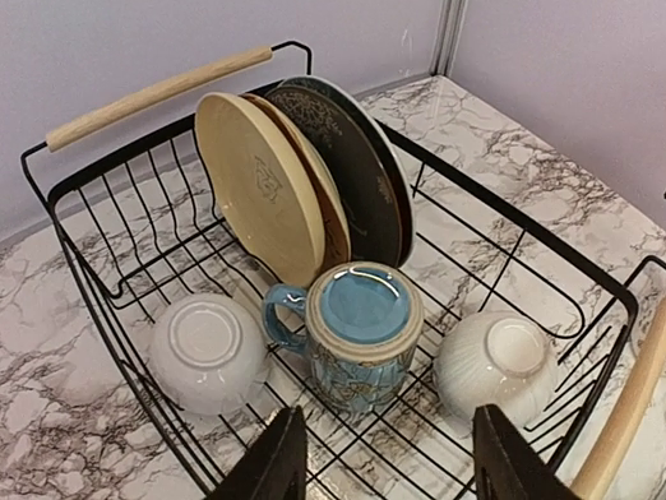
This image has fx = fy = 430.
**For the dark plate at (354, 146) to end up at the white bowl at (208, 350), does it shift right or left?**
left

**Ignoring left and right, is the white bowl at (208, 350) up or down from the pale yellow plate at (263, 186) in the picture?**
down

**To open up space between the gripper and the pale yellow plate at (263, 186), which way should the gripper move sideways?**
right

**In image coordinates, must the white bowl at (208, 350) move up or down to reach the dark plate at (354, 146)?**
up

